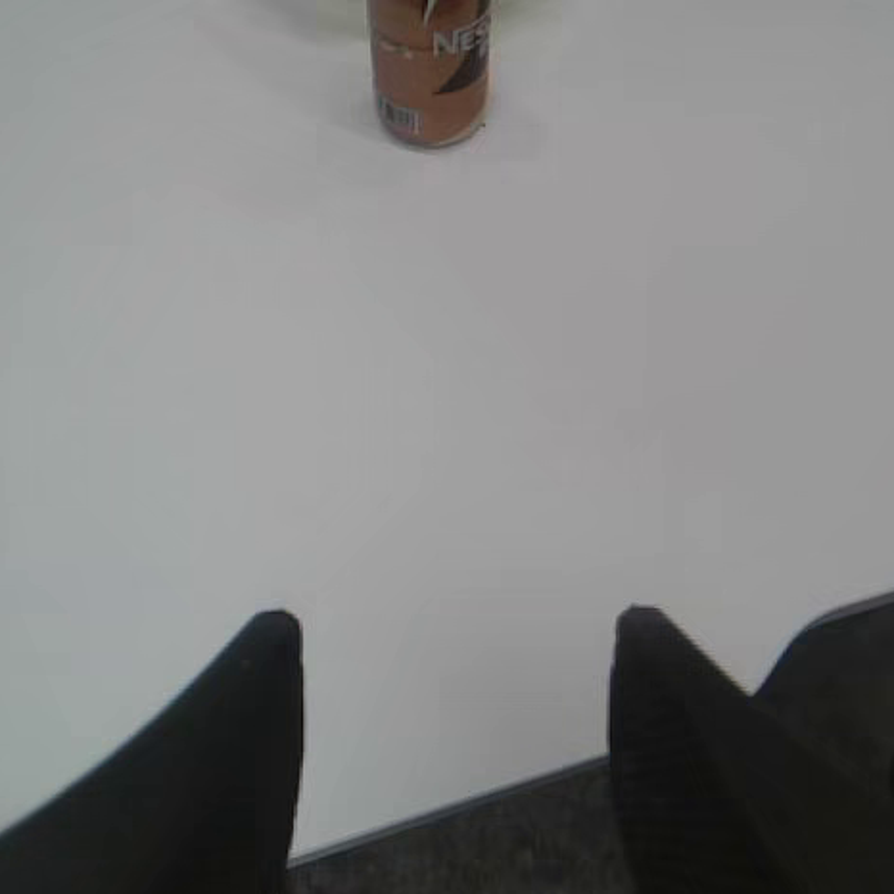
- In the direction the gripper is pointing, how far off is the bottle? I need it in cm. Answer in a sentence.
- The gripper's remaining advance to be level with the bottle is 36.4 centimetres.
- Quick one: is the bottle leftward of the tool tip?
- yes
